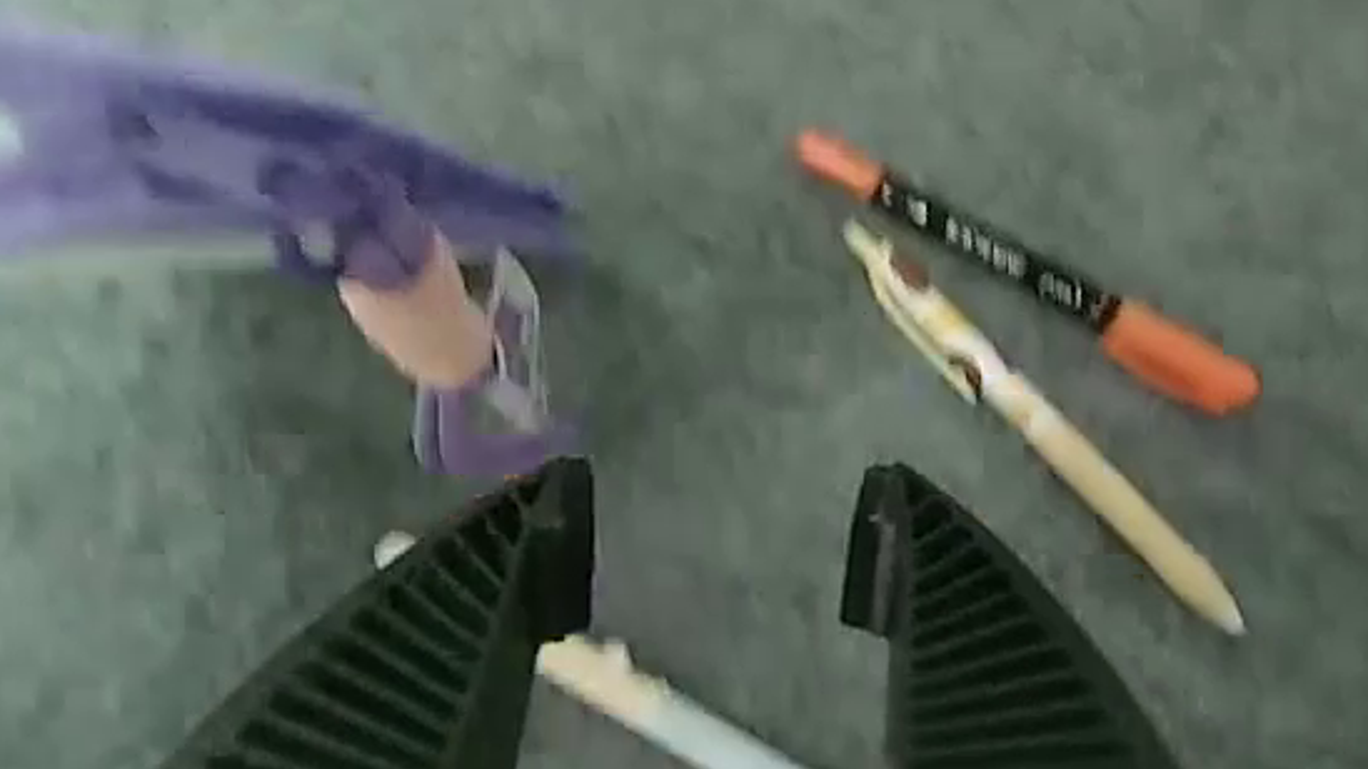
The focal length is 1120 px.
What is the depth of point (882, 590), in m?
0.113
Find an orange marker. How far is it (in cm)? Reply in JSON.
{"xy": [1027, 273], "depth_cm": 30.9}
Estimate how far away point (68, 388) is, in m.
0.306
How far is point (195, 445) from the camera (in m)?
0.301
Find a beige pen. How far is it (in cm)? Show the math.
Position in the image: (1039, 428)
Opposite edges: (844, 237), (1243, 636)
Apparent size = sqrt((1243 - 844)^2 + (636 - 237)^2) = 564 px
True size ≈ 14.4 cm
Distance from the camera = focal length * true size / apparent size = 1120 * 14.4 / 564 = 28.6 cm
